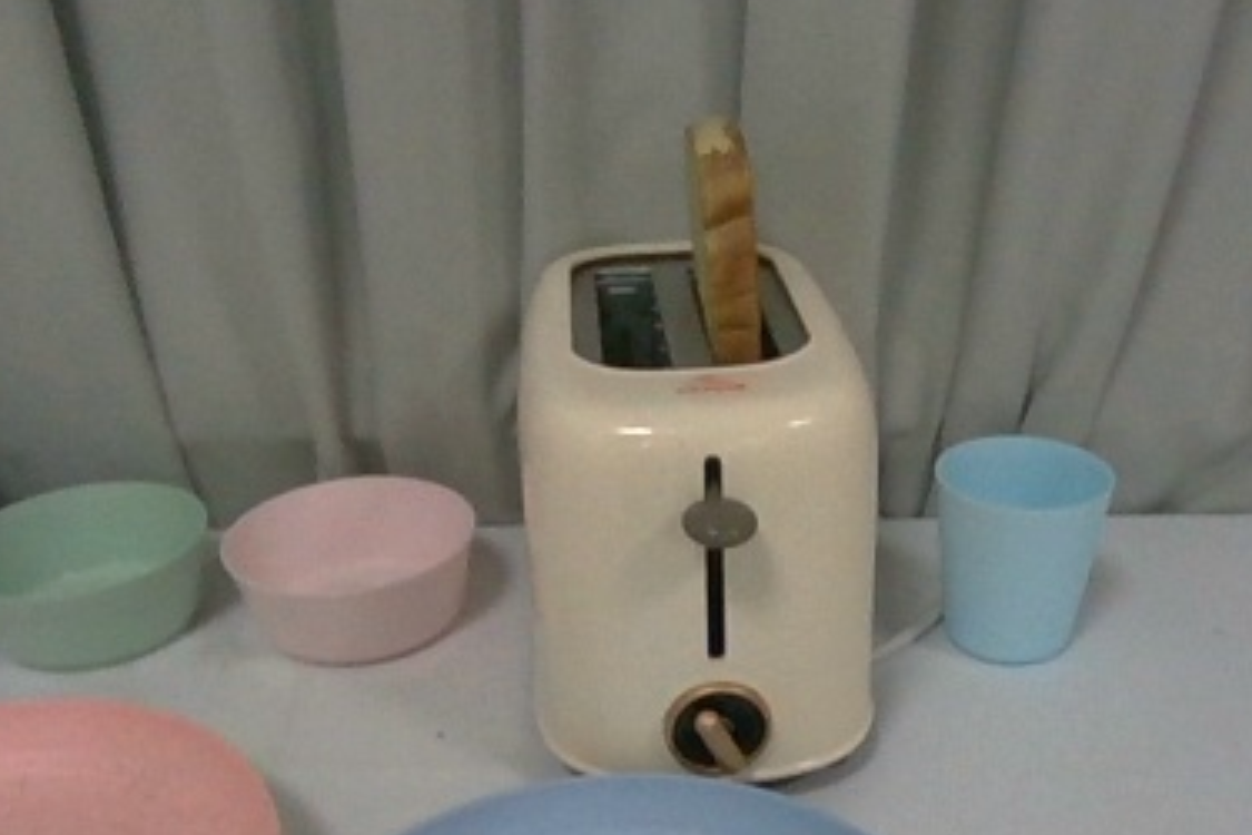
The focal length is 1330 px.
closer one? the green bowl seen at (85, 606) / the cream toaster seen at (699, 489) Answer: I'd say the cream toaster.
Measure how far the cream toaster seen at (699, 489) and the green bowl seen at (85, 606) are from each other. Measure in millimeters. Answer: It comes to 312 mm.
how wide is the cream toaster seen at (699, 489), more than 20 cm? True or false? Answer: False
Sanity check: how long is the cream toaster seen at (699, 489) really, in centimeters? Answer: About 18.6 cm, I think.
